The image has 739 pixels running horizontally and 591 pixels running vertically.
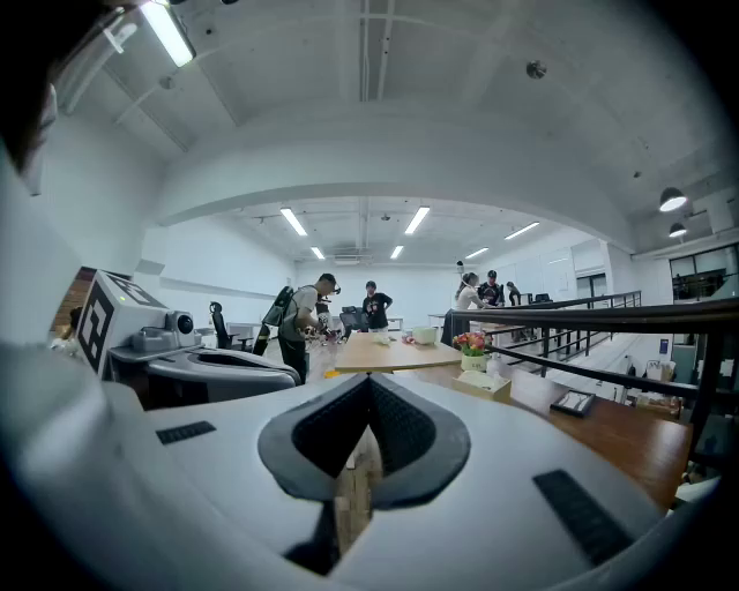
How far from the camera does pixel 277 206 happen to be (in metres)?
3.095

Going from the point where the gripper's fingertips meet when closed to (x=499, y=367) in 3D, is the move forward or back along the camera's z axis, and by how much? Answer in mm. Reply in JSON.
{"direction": "forward", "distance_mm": 609}

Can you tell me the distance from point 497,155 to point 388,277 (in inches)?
156.83

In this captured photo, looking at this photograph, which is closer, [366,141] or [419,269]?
[366,141]

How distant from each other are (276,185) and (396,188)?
3.682ft

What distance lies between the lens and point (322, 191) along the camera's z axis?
1484 mm

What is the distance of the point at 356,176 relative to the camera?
55.30 inches

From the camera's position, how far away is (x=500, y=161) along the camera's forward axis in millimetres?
1495

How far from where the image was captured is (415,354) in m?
1.067

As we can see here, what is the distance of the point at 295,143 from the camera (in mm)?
1377

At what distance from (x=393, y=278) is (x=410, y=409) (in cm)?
514.8

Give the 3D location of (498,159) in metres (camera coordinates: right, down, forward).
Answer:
(1.501, -1.525, 1.493)

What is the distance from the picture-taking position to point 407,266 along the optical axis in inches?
204.12

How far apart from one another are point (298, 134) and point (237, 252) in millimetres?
3096

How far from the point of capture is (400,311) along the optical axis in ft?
16.840

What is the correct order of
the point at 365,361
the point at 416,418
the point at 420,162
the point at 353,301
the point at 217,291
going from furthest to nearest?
the point at 353,301, the point at 217,291, the point at 420,162, the point at 365,361, the point at 416,418

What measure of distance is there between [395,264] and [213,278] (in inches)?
179.31

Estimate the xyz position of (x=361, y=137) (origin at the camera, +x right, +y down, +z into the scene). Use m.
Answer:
(-0.080, -1.499, 1.406)

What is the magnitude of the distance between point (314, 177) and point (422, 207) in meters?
2.171

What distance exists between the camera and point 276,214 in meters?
3.354

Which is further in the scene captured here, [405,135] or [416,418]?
[405,135]

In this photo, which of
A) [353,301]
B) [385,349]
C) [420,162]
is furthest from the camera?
[353,301]

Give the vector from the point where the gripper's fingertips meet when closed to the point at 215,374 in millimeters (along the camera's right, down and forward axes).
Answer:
(-86, -2, -28)

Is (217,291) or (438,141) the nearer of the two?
(438,141)

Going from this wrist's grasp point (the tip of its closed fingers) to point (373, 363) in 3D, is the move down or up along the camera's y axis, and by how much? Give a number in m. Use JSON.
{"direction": "down", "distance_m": 0.360}

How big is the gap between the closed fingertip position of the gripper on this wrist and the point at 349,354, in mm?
1084

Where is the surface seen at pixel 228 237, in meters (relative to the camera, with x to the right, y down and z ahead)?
(-2.987, -1.106, 3.008)
